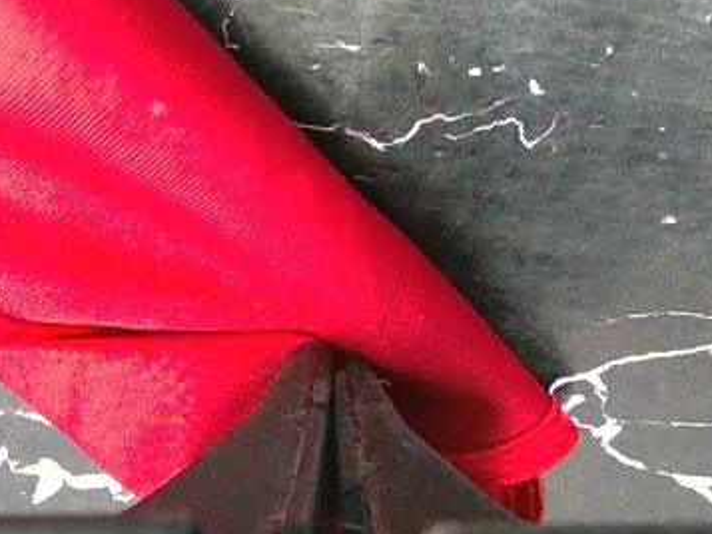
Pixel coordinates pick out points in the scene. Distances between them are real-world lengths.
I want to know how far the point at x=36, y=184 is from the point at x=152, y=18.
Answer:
about 33 mm
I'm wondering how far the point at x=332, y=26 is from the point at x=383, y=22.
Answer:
about 8 mm
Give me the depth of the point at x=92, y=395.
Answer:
about 148 mm
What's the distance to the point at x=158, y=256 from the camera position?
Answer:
about 135 mm
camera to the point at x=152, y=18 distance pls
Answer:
about 118 mm
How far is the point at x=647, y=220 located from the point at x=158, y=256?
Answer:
about 76 mm
